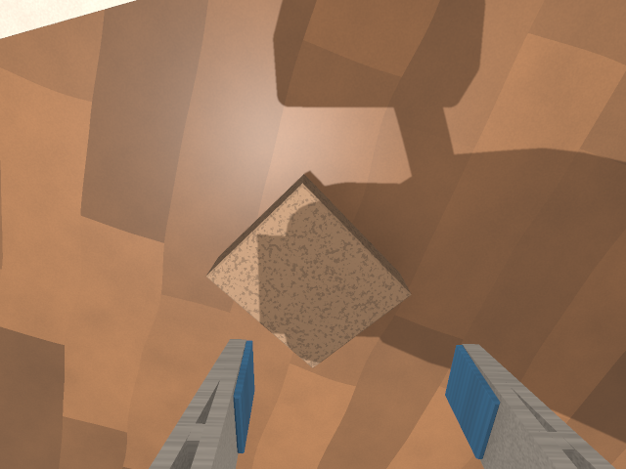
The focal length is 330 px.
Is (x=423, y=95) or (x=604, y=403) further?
(x=604, y=403)

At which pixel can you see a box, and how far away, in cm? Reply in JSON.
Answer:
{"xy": [308, 275], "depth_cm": 13.1}

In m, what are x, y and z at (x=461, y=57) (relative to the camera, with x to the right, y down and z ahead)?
(0.053, -0.065, 0.124)

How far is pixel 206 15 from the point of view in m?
0.119

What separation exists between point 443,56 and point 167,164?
4.51 inches

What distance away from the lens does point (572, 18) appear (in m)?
0.121

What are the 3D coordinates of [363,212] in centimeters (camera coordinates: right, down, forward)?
(2.1, -0.9, 14.4)

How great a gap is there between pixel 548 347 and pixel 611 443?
78mm

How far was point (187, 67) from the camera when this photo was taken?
12.5 centimetres

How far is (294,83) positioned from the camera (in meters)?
0.127

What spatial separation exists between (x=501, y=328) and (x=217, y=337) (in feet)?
0.453

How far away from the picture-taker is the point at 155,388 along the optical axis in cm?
17.8

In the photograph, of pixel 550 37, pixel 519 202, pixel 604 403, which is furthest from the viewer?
pixel 604 403

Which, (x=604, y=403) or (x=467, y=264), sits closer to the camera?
(x=467, y=264)

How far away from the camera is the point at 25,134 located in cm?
13.2

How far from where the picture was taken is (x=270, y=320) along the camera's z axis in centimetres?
13.8

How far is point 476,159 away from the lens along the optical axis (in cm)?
13.7

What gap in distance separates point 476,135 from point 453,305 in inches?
3.01
